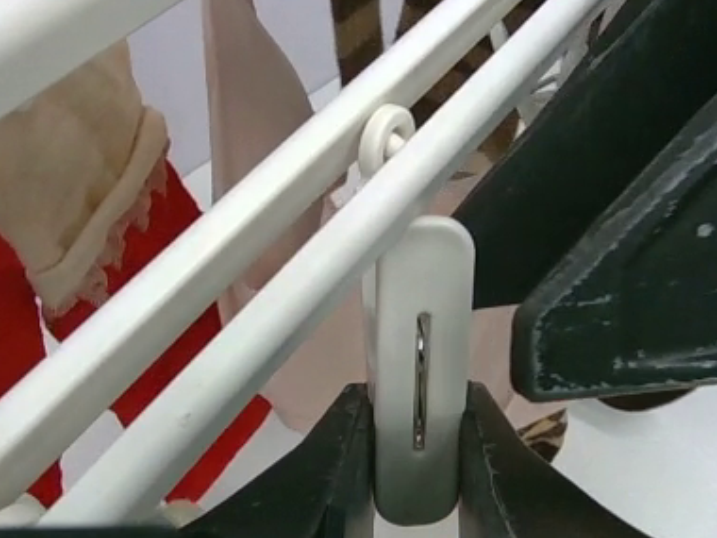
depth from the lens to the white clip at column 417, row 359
Depth: 4.6 inches.
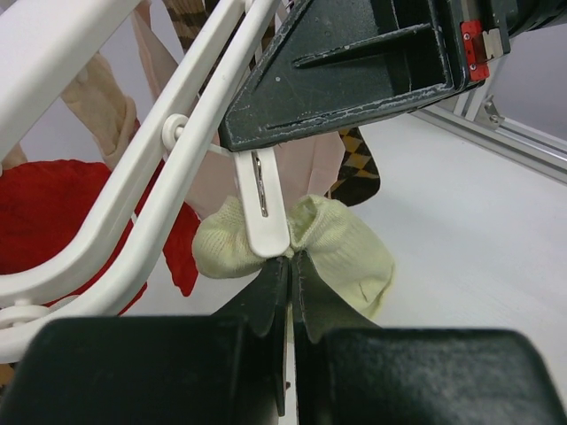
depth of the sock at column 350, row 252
Depth: 6.6 inches.
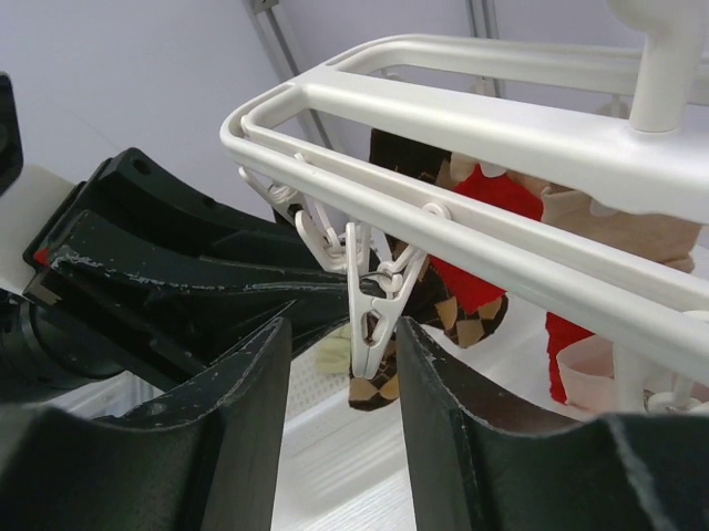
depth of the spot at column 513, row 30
Depth: 27.0 inches.
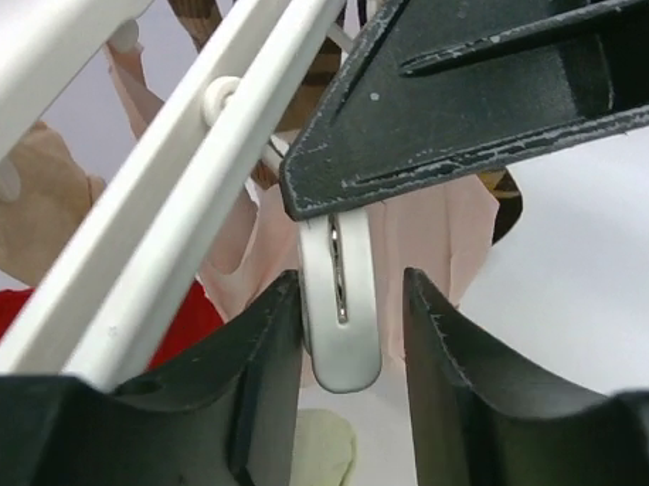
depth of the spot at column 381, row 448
Depth: 17.6 inches.
